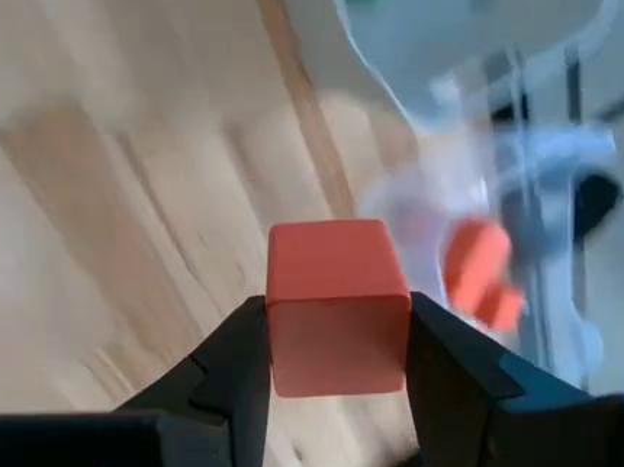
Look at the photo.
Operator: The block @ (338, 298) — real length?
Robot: Roughly 4.0 centimeters.
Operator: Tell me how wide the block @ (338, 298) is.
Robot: Roughly 2.8 centimeters.
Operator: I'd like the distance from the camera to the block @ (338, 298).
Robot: Roughly 9.3 centimeters.
